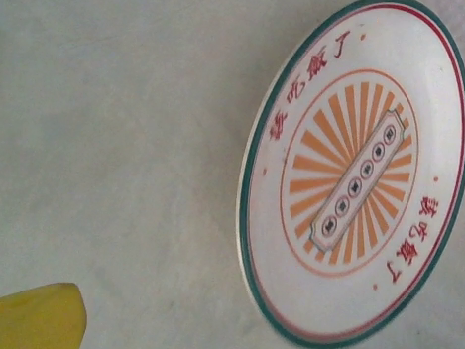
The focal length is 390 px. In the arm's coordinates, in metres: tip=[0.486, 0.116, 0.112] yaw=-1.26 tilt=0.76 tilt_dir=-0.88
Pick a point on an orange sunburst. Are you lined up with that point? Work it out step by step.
Orange sunburst: at (356, 174)
Spot straight below the gripper: (135, 212)
Error right in the image ≈ 0.134 m
Error up in the image ≈ -0.006 m (measured in the arm's xy plane; from this camera angle, the point appears above the landing spot)
Image right, in the arm's axes = (cos(yaw), sin(yaw)) = (cos(-1.26), sin(-1.26)) = (0.306, -0.952)
Image up, in the arm's axes = (-sin(yaw), cos(yaw)) = (0.952, 0.306)
Move = error right × image right + error up × image up = 0.134 × (0.306, -0.952) + (-0.006) × (0.952, 0.306) = (0.035, -0.129) m
Goal = tip + move = (0.486, 0.116) + (0.035, -0.129) = (0.521, -0.013) m
Distance to move = √(0.035² + (-0.129)²) = 0.134 m
Lined up (within 0.02 m)? 0.134 ≥ 0.02, so no
